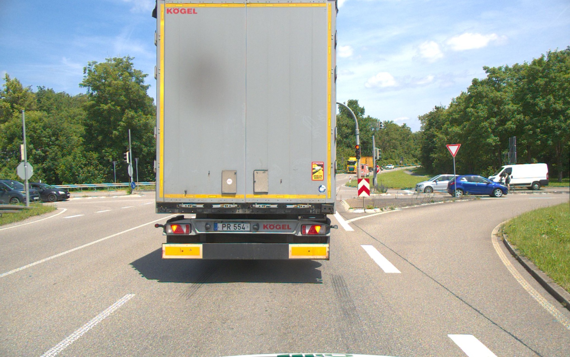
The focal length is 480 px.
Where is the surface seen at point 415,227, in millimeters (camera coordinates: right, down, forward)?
(3740, 1480, 14297)

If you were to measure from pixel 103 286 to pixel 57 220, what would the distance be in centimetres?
1199

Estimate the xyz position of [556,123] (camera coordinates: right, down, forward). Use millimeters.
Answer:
(26098, -4849, 46854)

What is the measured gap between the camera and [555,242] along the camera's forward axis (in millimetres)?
8938

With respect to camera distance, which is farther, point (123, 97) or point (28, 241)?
point (123, 97)

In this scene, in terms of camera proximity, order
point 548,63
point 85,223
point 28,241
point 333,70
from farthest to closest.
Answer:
point 548,63 → point 85,223 → point 28,241 → point 333,70

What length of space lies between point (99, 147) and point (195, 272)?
55.3 m

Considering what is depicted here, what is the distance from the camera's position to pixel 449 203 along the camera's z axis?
24.3m

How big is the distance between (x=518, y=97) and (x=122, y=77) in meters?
43.1

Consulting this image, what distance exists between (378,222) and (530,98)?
133 feet

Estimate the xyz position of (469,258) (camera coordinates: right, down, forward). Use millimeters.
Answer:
(3382, 1479, 9009)

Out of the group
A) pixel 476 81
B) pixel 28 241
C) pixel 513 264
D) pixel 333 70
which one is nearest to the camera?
pixel 333 70

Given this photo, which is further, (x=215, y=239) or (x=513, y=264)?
(x=513, y=264)

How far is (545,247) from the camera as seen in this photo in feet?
28.6

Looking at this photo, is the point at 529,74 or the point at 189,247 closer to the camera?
the point at 189,247

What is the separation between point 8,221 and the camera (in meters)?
16.1

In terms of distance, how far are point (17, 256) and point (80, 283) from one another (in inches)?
133

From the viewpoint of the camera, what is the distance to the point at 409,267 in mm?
8080

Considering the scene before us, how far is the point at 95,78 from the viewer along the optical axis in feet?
171

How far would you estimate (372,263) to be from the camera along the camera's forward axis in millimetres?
8437

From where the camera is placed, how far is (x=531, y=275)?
24.4 ft

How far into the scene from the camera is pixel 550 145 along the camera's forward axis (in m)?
58.4

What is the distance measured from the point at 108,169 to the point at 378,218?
145 ft
